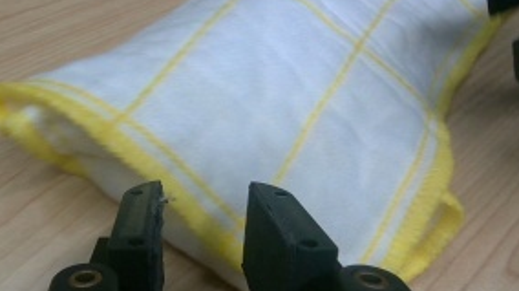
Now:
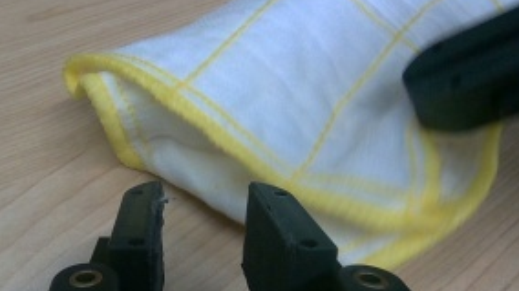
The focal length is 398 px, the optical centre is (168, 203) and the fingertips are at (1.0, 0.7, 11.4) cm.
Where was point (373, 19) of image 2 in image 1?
[332, 26]
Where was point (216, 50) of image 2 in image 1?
[160, 72]
